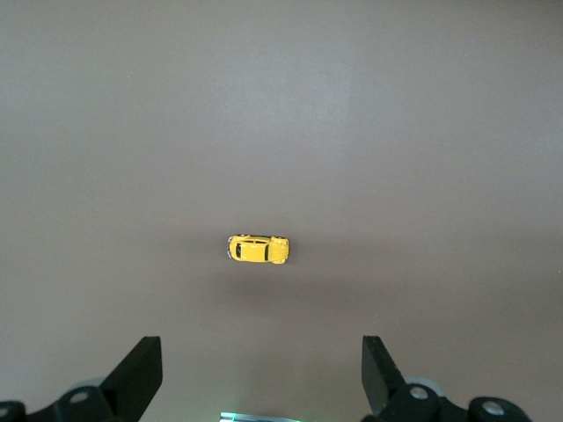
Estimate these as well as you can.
The estimated depth of pixel (203, 263) from the camera is 25.0 inches.
The distance from the camera to pixel (479, 259) is 24.3 inches.
The estimated distance from the tiny bright yellow beetle car at (258, 249) to pixel (203, 263) is 4.6 inches.
From the viewpoint of this photo, the tiny bright yellow beetle car at (258, 249) is 23.3 inches away.
